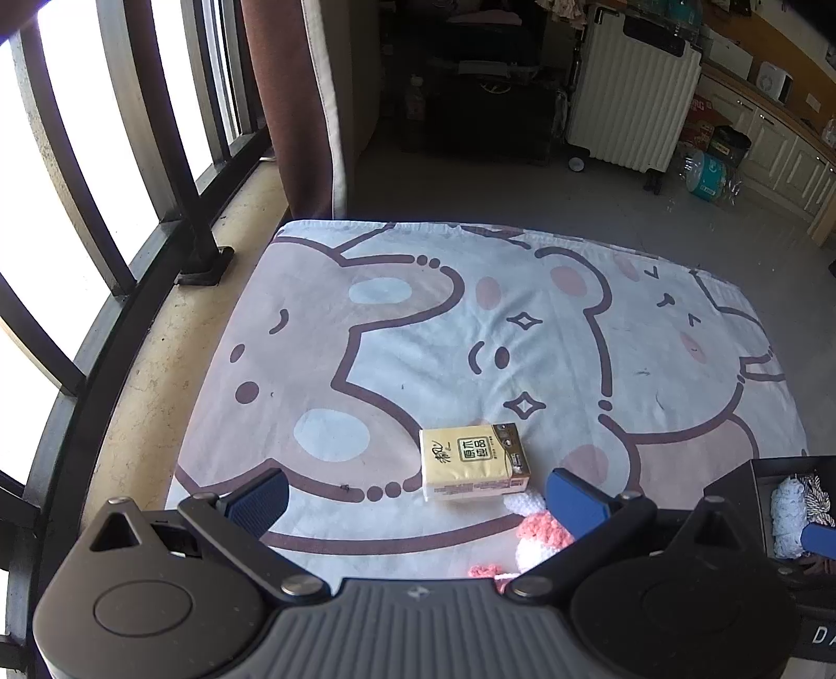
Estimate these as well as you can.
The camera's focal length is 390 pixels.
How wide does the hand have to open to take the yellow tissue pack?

~7.5 centimetres

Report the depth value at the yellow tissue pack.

~26.5 centimetres

